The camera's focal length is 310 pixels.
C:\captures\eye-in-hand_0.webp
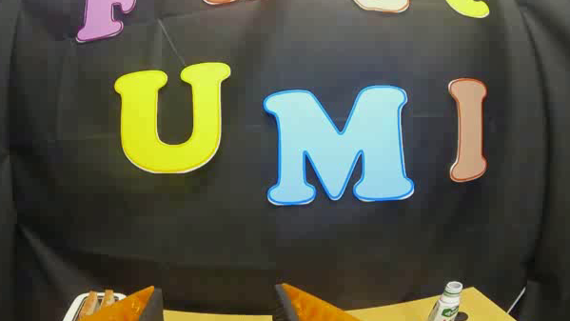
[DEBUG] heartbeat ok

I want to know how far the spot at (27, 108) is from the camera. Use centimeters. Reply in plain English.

Maybe 71.7 centimeters.

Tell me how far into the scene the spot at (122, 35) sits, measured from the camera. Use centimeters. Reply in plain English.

Close to 76.2 centimeters.

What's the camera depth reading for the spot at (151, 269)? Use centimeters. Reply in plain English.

About 75.1 centimeters.

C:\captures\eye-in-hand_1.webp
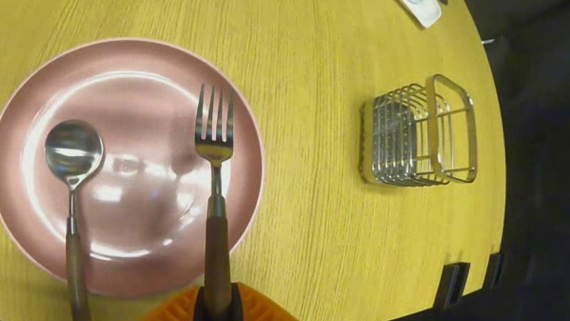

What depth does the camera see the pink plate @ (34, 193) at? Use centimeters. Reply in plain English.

Somewhere near 17.7 centimeters.

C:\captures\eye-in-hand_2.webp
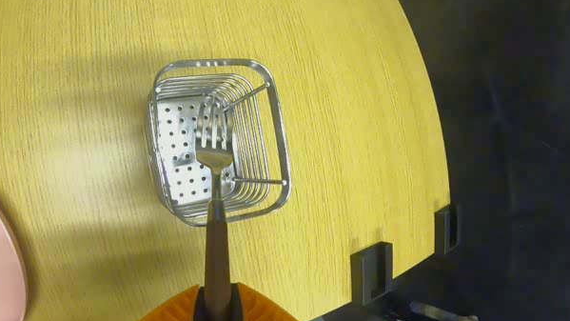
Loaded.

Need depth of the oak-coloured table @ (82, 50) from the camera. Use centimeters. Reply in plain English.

That's 22.6 centimeters.

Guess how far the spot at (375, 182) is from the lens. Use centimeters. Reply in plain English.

Somewhere near 39.2 centimeters.

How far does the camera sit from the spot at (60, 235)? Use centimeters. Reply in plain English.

The depth is 20.4 centimeters.

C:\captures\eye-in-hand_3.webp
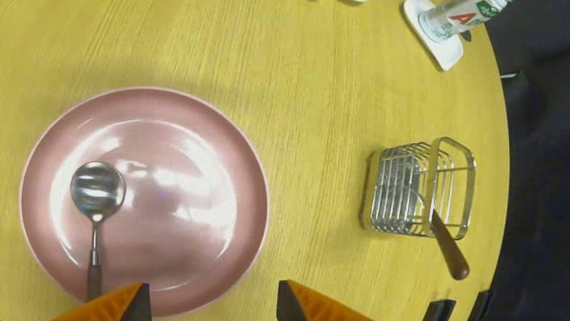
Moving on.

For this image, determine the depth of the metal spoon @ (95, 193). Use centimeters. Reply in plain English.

21.0 centimeters.

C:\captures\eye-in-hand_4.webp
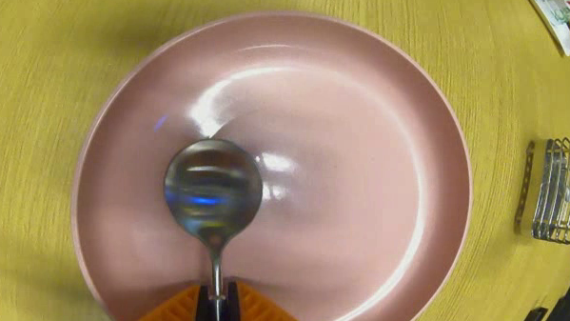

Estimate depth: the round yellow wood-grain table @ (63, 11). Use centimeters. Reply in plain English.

Estimated at 13.3 centimeters.

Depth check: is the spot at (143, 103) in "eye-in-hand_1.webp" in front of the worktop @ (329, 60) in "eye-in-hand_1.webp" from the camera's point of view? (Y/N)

Y

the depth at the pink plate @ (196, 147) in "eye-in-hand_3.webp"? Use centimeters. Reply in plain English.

About 26.4 centimeters from the camera.

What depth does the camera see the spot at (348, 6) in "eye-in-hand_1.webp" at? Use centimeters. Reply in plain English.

Around 38.4 centimeters.

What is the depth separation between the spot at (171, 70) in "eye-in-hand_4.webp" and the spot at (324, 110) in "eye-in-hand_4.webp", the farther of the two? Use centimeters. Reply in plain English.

Depth difference is 3.7 centimeters.

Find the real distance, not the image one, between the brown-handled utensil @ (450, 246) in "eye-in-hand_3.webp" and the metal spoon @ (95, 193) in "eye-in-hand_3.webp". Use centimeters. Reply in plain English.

I'd say 28.2 centimeters.

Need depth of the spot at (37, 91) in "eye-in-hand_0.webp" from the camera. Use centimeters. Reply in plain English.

Around 72.4 centimeters.

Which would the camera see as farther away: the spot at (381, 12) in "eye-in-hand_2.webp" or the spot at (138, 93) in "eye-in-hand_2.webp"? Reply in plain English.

the spot at (381, 12) in "eye-in-hand_2.webp"

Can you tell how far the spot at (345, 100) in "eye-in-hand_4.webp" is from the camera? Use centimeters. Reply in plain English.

Estimated at 16.8 centimeters.

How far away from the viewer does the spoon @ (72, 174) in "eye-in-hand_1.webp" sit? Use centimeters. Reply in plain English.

Roughly 18.6 centimeters from the viewpoint.

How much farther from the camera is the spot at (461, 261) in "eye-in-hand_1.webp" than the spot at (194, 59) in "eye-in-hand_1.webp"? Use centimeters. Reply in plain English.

The gap is 20.2 centimeters.

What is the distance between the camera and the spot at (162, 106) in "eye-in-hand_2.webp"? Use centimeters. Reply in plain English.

About 25.5 centimeters.

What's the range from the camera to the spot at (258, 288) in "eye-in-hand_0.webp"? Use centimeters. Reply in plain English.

Roughly 77.1 centimeters.

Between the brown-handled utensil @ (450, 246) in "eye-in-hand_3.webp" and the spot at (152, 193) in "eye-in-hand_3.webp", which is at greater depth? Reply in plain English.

The spot at (152, 193) in "eye-in-hand_3.webp" lies farther out.

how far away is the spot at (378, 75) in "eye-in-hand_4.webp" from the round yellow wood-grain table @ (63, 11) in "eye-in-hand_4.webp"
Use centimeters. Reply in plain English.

It comes to 19.2 centimeters.

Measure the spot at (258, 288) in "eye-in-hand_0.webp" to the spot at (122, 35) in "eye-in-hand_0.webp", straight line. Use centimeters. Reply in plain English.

Around 91.6 centimeters, point to point.

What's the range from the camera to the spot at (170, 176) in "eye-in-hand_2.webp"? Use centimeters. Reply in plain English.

It's about 25.2 centimeters away.

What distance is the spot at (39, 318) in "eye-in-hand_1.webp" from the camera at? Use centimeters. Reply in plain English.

About 16.3 centimeters from the camera.

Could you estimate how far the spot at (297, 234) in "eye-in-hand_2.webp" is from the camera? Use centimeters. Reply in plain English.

Around 32.5 centimeters.

